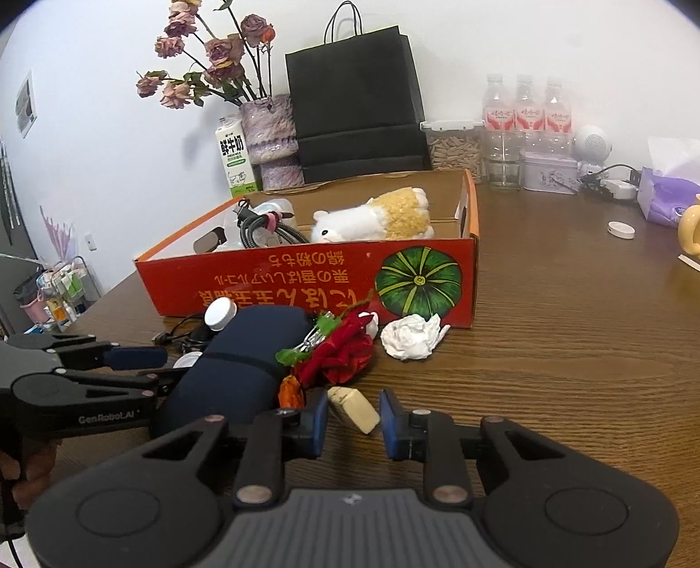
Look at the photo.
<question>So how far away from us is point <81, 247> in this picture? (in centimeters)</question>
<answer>138.7 cm</answer>
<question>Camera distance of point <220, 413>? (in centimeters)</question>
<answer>16.4 cm</answer>
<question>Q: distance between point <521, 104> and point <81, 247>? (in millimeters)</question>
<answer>2000 mm</answer>
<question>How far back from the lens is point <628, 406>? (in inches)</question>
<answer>5.4 in</answer>
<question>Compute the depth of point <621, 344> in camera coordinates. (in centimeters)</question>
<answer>18.0 cm</answer>
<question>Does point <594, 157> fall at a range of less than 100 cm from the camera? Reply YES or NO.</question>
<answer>YES</answer>
